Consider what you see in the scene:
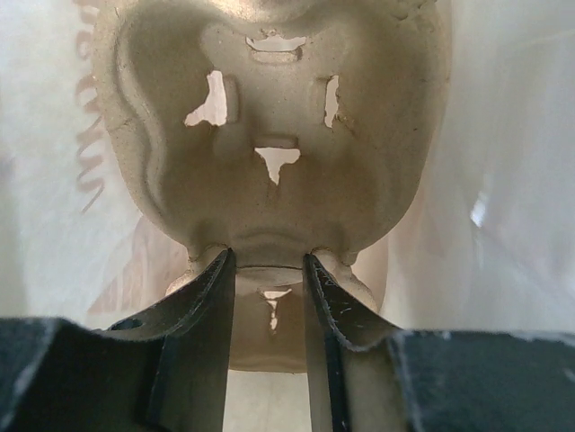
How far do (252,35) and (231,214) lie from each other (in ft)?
0.23

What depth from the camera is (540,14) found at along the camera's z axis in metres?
0.21

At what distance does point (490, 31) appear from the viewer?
8.77 inches

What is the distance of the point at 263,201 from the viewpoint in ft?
0.49

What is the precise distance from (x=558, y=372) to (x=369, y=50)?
0.11 metres

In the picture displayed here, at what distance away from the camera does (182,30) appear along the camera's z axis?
0.383ft

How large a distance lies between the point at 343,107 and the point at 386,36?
1.18 inches

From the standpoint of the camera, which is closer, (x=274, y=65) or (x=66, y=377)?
(x=66, y=377)

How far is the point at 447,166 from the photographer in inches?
10.28

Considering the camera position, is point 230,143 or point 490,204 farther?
point 490,204

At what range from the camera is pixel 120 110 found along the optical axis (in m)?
0.12

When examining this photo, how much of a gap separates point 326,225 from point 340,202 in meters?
0.01

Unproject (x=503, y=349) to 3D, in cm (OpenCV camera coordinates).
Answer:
(2.2, 1.3, 3.4)

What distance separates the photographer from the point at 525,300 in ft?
0.85

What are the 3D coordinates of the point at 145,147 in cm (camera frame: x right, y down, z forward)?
(-5.0, -2.5, 12.4)

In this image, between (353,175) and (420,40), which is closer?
(420,40)

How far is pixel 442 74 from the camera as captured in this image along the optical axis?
0.11 meters

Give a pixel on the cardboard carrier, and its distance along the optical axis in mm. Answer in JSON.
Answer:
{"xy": [270, 108], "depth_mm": 146}
